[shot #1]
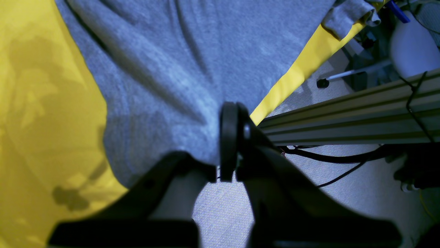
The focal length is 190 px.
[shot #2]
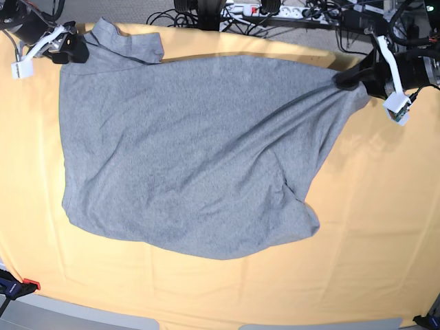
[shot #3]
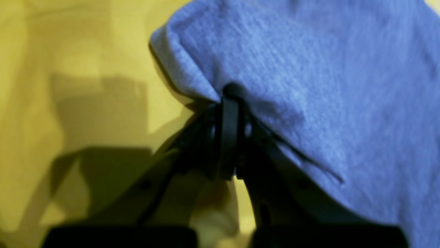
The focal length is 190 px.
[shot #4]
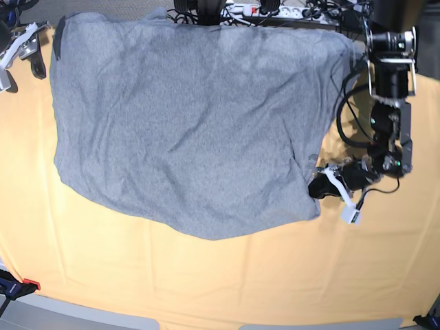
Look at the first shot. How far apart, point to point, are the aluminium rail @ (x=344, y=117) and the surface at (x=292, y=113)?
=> 4.4 inches.
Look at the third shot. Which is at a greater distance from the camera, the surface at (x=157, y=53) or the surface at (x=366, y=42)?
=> The surface at (x=366, y=42).
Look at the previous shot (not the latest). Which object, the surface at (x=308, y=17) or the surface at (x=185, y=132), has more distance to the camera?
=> The surface at (x=308, y=17).
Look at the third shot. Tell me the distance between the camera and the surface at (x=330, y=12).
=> 6.0 inches.
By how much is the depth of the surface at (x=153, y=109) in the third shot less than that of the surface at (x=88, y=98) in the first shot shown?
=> 3.3 inches.
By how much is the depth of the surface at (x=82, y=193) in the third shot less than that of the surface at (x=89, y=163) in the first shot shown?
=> 3.7 inches.
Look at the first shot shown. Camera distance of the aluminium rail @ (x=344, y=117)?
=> 10.7 inches.
